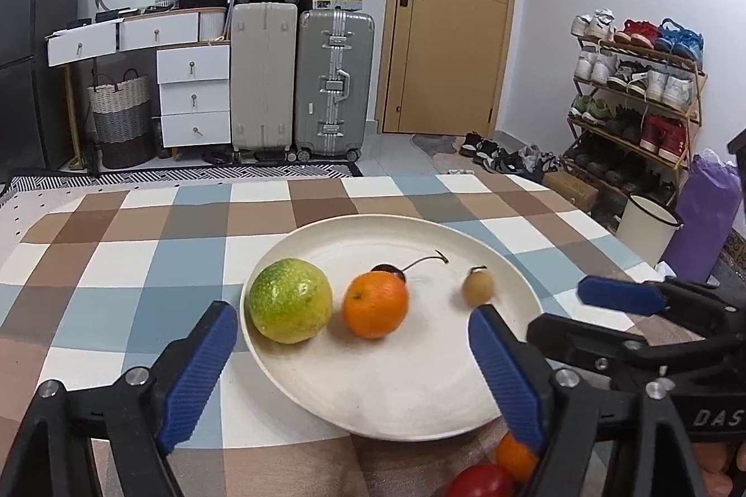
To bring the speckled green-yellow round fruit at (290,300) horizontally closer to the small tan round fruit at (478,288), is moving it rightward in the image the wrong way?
No
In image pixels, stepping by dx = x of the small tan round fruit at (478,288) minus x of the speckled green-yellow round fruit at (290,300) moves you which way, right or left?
Right
